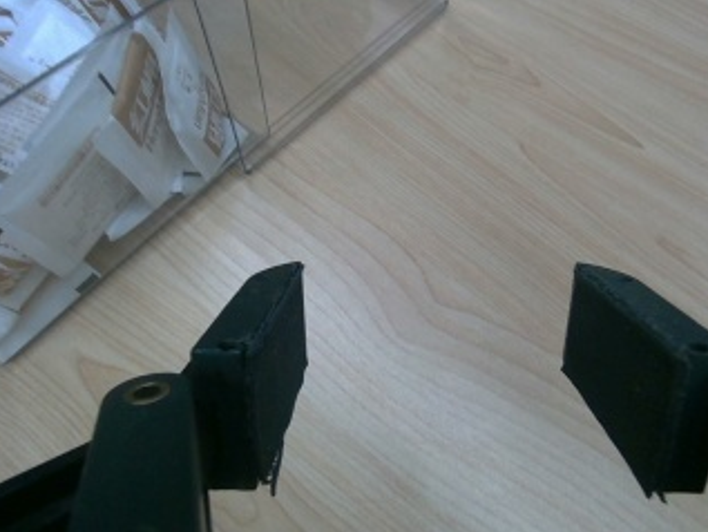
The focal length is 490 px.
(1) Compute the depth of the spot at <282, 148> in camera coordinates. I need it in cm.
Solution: Estimated at 26.7 cm.
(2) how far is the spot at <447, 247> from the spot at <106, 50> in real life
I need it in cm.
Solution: The distance is about 16.7 cm.
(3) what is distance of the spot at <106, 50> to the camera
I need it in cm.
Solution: Looks like 19.4 cm.
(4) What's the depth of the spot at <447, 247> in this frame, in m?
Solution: Somewhere near 0.242 m.
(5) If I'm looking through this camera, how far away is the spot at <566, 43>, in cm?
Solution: It's about 31.0 cm away.
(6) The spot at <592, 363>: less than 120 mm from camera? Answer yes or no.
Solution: yes
